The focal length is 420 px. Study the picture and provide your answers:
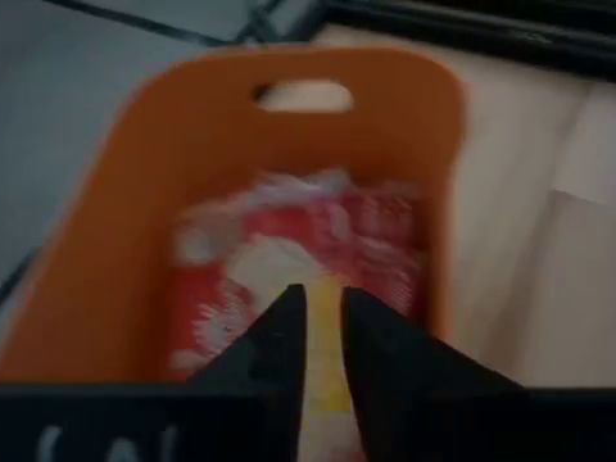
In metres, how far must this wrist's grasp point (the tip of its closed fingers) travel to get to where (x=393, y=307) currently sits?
0.101

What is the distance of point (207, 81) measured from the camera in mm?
254

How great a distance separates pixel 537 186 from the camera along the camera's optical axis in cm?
30.4

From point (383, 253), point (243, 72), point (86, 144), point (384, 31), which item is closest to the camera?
point (383, 253)

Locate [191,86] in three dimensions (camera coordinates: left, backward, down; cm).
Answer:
(7.2, -25.4, -8.9)

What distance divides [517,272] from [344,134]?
0.144m

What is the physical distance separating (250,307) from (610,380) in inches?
7.97

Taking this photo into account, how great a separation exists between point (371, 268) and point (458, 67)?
254 mm

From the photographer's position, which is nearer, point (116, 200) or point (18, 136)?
point (116, 200)

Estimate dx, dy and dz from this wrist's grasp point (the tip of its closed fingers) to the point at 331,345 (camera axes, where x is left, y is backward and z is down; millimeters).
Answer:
(-5, -86, 34)

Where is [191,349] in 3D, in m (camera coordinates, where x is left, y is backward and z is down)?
(0.064, -0.225, 0.065)

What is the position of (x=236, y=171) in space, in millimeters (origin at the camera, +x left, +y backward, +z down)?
(53, -306, -44)

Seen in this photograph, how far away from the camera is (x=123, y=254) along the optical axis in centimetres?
23.5

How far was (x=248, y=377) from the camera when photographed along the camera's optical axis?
60 mm

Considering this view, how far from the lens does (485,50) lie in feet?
1.253

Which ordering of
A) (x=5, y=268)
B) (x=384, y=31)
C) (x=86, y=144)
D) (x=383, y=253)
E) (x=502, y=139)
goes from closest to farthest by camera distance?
1. (x=383, y=253)
2. (x=502, y=139)
3. (x=384, y=31)
4. (x=5, y=268)
5. (x=86, y=144)

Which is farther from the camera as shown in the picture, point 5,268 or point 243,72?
point 5,268

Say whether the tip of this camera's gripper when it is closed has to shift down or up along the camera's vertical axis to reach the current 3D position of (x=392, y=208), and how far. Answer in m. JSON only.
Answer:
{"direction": "up", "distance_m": 0.033}

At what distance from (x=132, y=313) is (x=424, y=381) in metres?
0.217

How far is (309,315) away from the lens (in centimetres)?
20.3

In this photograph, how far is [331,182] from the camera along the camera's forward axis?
0.261 meters

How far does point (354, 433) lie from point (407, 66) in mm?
183

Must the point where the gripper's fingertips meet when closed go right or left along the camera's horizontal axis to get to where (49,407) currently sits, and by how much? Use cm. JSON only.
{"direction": "left", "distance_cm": 2.7}

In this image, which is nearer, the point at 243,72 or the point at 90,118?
the point at 243,72

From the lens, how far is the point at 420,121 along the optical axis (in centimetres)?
23.6

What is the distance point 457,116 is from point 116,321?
0.692 feet

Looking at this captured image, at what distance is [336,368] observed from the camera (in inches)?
7.52
